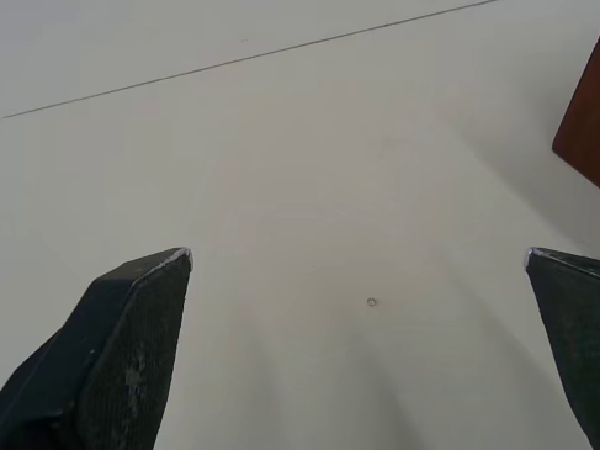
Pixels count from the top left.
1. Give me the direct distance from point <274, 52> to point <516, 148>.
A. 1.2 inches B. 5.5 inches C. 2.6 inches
B
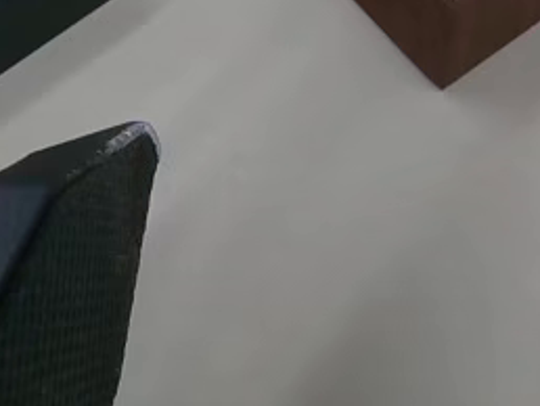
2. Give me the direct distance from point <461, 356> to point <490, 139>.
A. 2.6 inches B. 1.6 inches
B
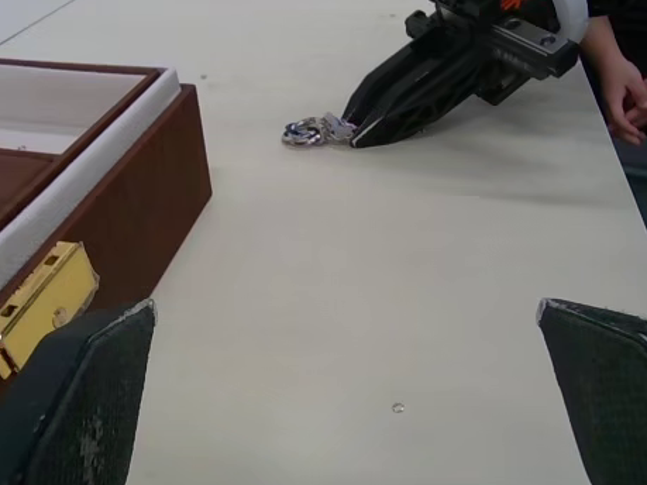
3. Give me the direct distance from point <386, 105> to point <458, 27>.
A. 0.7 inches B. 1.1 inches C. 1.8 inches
C
